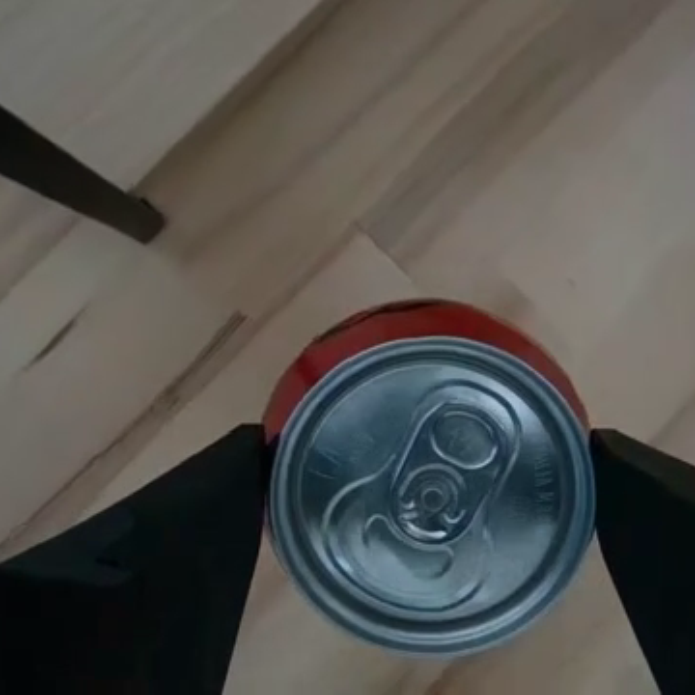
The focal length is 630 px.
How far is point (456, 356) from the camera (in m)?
0.101
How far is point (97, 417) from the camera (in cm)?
21.2
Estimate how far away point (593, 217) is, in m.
0.231
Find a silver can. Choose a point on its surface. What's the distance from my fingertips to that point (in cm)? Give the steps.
Where the fingertips would meet: at (442, 462), depth ≈ 11.0 cm
Silver can: at (433, 491), depth ≈ 10.3 cm
Ahead = object depth - fingertip depth = 10.3 - 11.0 = -0.7 cm
Right of the fingertips ≈ -0.2 cm
Down from the fingertips ≈ 0.4 cm
Straight-line distance = √(ahead² + right² + down²) = √((-0.7)² + (-0.2)² + 0.4²) = 0.8 cm
